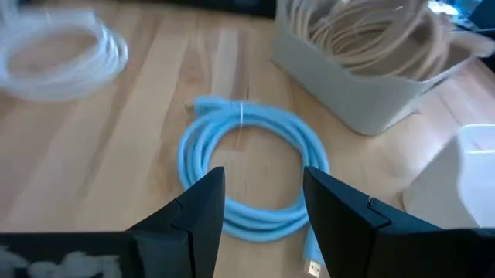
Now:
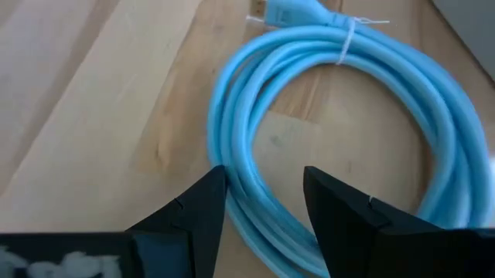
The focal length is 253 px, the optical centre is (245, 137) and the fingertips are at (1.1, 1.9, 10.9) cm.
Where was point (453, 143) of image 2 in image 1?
[307, 154]
